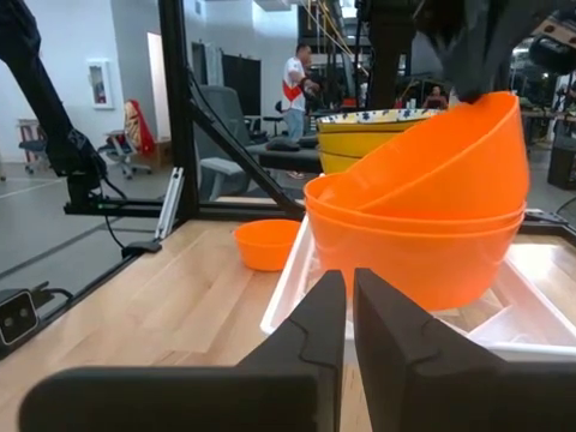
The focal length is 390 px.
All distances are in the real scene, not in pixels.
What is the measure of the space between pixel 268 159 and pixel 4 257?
250.5 cm

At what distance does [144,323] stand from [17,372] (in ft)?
0.390

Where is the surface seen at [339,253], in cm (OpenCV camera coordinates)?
(2.4, 1.8, 18.1)

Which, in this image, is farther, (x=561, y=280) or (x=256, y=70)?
(x=256, y=70)

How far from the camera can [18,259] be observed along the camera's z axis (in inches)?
109.16

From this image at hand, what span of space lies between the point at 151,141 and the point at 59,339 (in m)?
4.998

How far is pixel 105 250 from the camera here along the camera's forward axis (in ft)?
9.670

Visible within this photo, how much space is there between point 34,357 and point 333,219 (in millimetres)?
370

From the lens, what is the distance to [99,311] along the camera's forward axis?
0.476 metres

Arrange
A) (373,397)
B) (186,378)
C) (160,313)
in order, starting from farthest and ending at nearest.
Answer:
(160,313)
(373,397)
(186,378)

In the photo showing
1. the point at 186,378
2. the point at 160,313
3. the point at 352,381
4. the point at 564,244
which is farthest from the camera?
the point at 564,244

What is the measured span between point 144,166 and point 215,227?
464.0 cm

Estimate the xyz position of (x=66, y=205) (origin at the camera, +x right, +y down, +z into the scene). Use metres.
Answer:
(-0.478, -0.022, 0.870)

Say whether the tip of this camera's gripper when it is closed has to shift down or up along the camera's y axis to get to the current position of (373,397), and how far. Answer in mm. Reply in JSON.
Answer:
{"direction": "down", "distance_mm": 19}

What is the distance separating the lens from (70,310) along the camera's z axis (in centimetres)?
48.0

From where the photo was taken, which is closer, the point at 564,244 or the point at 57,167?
the point at 564,244

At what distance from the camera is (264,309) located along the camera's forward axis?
1.550 ft

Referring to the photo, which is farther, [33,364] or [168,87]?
[168,87]

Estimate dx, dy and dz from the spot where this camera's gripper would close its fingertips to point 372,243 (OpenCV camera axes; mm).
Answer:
(19, -8, 58)

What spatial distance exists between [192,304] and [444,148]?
37.4 cm

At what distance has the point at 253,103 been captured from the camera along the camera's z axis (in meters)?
5.969

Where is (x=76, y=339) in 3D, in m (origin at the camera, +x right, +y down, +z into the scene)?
(-0.223, 0.130, 0.423)

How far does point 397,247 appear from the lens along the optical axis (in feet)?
0.535

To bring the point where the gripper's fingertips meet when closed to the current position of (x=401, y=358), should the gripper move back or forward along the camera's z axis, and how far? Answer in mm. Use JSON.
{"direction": "back", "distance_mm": 45}

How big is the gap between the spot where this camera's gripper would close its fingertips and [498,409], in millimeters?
72

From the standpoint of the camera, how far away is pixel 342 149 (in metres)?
0.324

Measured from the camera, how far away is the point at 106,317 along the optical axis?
46.3 cm
